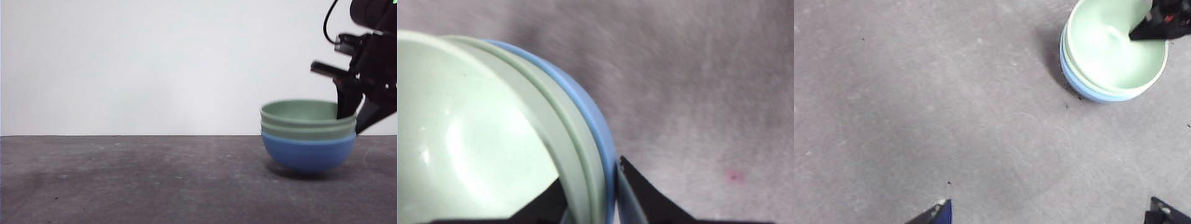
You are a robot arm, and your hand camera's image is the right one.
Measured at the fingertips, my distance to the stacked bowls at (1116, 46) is 449 mm.
